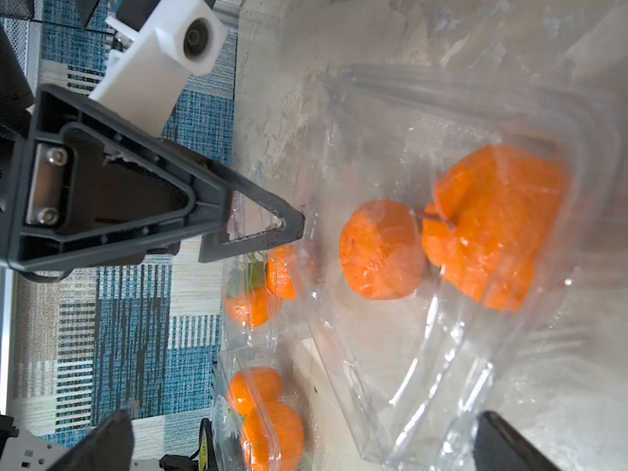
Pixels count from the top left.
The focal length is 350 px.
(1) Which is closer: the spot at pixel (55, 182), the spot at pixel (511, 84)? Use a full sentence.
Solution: Of the two, the spot at pixel (55, 182) and the spot at pixel (511, 84), the one nearest the camera is the spot at pixel (55, 182).
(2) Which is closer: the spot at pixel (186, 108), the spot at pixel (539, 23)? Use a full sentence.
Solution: Of the two, the spot at pixel (186, 108) and the spot at pixel (539, 23), the one nearest the camera is the spot at pixel (539, 23).
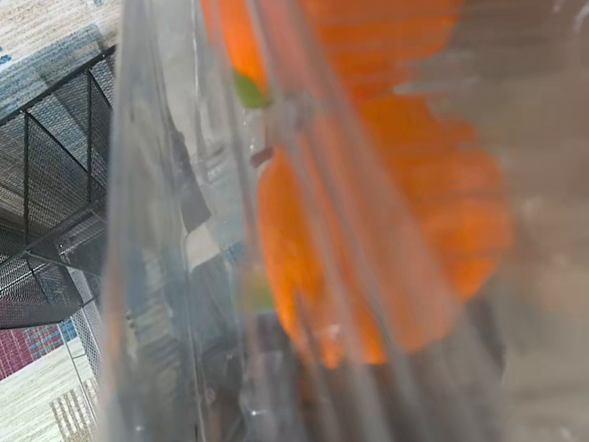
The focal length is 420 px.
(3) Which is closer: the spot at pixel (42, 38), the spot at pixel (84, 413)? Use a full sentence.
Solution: Of the two, the spot at pixel (42, 38) and the spot at pixel (84, 413), the one nearest the camera is the spot at pixel (42, 38).
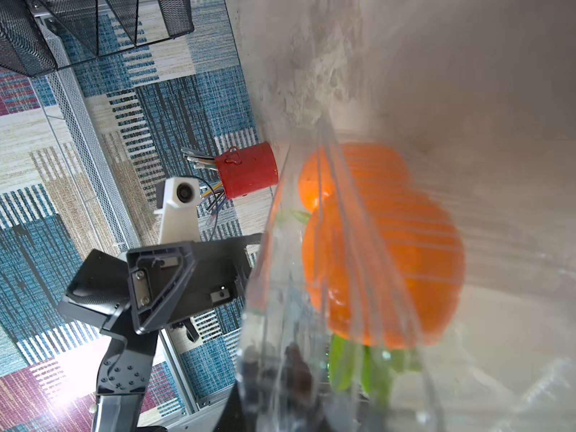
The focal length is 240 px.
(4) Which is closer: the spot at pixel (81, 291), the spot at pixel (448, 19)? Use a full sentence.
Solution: Of the two, the spot at pixel (81, 291) and the spot at pixel (448, 19), the one nearest the camera is the spot at pixel (448, 19).
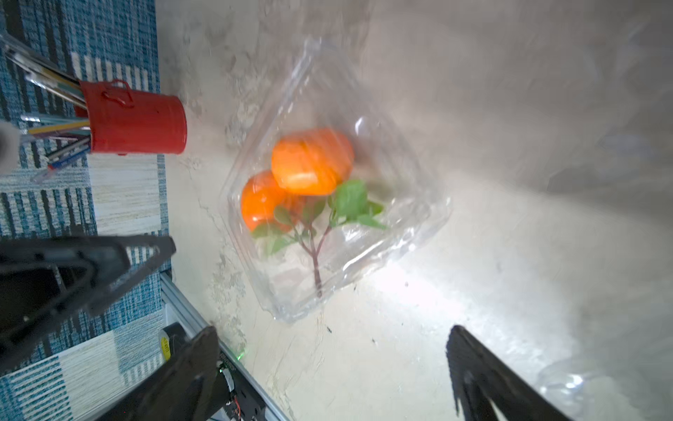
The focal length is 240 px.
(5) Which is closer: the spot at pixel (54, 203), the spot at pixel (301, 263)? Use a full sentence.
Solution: Of the two, the spot at pixel (54, 203) and the spot at pixel (301, 263), the one nearest the camera is the spot at pixel (301, 263).
